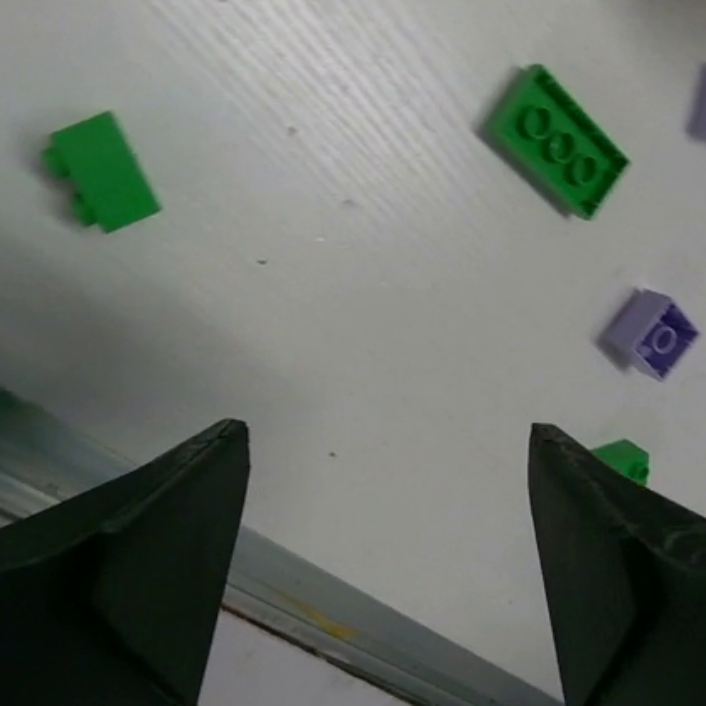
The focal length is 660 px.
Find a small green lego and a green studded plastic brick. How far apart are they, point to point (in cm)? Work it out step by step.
Small green lego: pixel (636, 457), depth ≈ 35.2 cm
Green studded plastic brick: pixel (540, 127), depth ≈ 27.3 cm
Gap in the image plane ≈ 16.2 cm
Depth gap = 35.2 - 27.3 = 7.9 cm
Total distance = √(gap in the image plane² + depth gap²) = √(16.2² + 7.9²) = 18.0 cm
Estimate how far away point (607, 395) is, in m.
0.349
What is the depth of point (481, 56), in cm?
26.0
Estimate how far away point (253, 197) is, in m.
0.245
